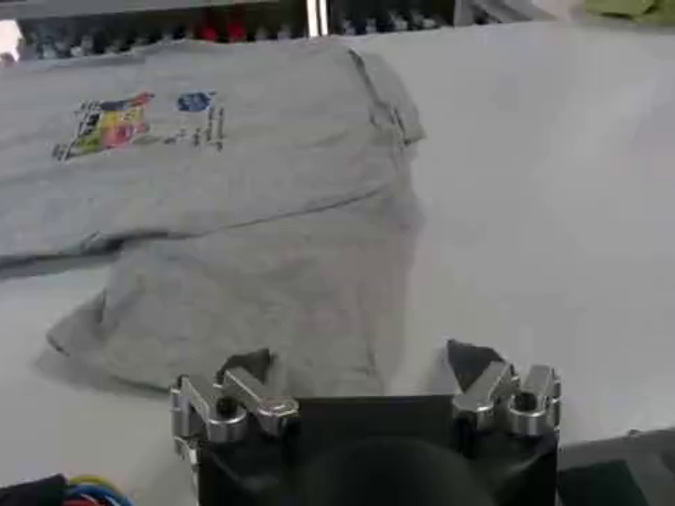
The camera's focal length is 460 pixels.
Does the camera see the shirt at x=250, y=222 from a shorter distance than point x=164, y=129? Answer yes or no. yes
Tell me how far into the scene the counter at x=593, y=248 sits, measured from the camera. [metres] Depth: 0.288 metres.
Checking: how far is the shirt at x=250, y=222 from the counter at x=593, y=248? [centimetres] Roughly 22.9 centimetres.
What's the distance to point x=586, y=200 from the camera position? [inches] It's roughly 12.9 inches from the lens.
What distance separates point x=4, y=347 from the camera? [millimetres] 254 millimetres.
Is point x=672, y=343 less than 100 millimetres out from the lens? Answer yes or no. no
